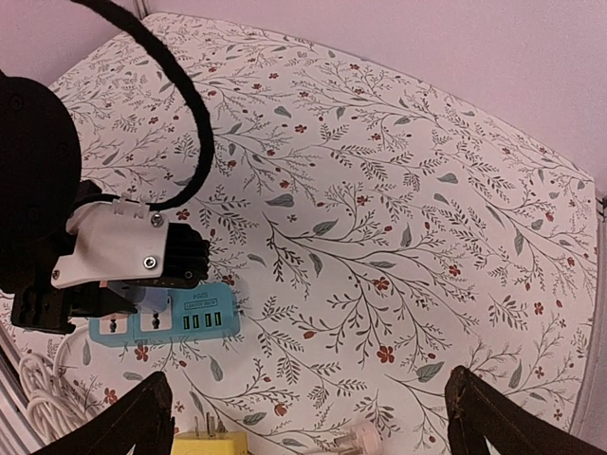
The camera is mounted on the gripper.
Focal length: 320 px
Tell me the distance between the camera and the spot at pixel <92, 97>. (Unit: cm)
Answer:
50.0 cm
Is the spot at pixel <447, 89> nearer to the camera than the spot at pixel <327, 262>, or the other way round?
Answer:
The spot at pixel <327, 262>
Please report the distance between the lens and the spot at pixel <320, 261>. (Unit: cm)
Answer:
34.8 cm
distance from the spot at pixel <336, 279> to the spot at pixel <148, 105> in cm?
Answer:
41.7 cm
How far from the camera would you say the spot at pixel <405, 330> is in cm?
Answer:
31.0 cm
